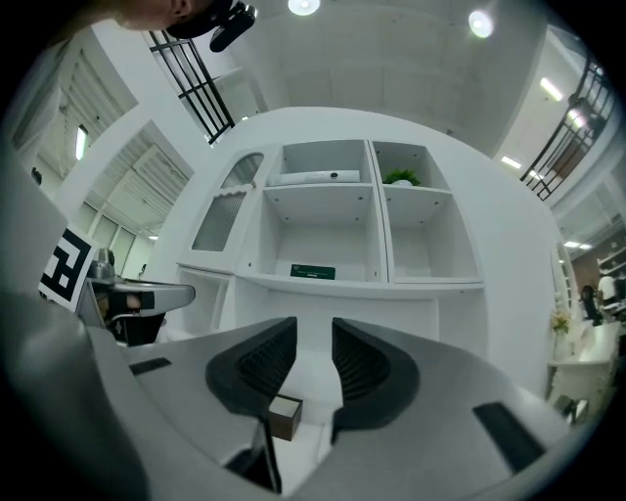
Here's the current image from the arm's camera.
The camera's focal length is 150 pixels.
Prompt: Okay, the spot at pixel (344, 129) versus the spot at pixel (245, 151): which one's closer to the camera? Reply in plain English.
Response: Between the spot at pixel (344, 129) and the spot at pixel (245, 151), the one more in the foreground is the spot at pixel (245, 151).

Prompt: I'd like the distance from the camera to the spot at pixel (423, 222). Measure in centimetres. Reply in plain English.
Response: The range from the camera to the spot at pixel (423, 222) is 54.1 cm.

Prompt: The spot at pixel (248, 126) from the spot at pixel (423, 222), distance, in centimetres? Reply in plain English.
Response: The real-world distance between the spot at pixel (248, 126) and the spot at pixel (423, 222) is approximately 239.3 cm.

Prompt: Not the pixel distance, the real one: how far is the spot at pixel (367, 113) from the spot at pixel (182, 199), in centimetres? Reply in plain English.
Response: A string stretched from the spot at pixel (367, 113) to the spot at pixel (182, 199) would measure 209.6 cm.

Prompt: Where along the depth axis is the spot at pixel (248, 126), counting from the camera, in centimetres? Reply in plain English.
Response: The distance from the camera to the spot at pixel (248, 126) is 164.7 cm.

Prompt: I want to know how far the spot at pixel (337, 257) is from the camera. Measure in centimetres. Reply in plain English.
Response: The spot at pixel (337, 257) has a depth from the camera of 60.5 cm.

